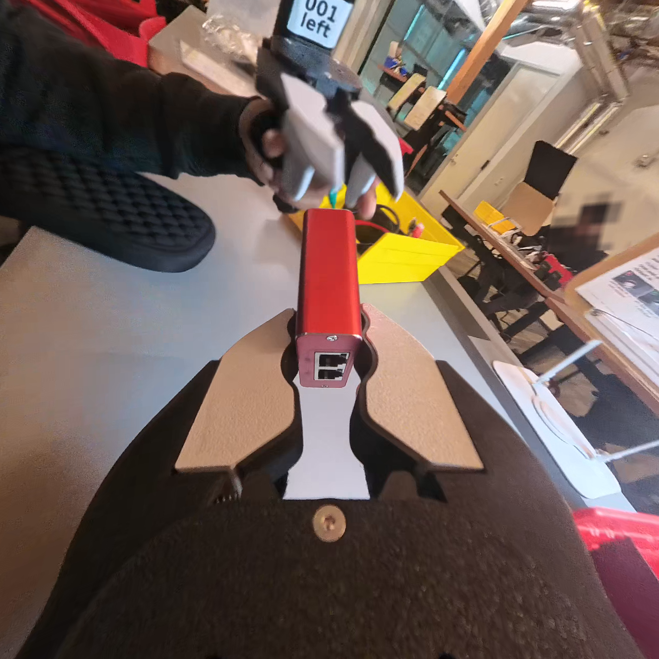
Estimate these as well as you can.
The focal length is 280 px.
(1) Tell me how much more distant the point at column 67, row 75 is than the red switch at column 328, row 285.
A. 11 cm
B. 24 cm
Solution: A
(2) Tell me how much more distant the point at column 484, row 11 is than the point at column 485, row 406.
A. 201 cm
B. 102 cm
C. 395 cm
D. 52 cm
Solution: C
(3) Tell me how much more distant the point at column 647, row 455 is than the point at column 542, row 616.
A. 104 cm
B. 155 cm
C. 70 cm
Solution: B
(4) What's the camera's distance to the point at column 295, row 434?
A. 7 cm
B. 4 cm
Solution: A
